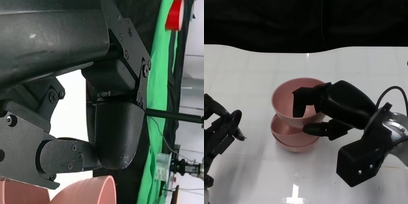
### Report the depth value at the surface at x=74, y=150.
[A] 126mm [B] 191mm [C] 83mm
[A]

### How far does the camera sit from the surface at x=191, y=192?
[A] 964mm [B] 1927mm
[B]

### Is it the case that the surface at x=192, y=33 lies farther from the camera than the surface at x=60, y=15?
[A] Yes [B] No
[A]

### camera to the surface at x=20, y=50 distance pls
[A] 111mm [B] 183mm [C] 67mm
[C]

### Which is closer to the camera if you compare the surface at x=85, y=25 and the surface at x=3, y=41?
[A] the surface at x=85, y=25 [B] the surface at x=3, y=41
[B]

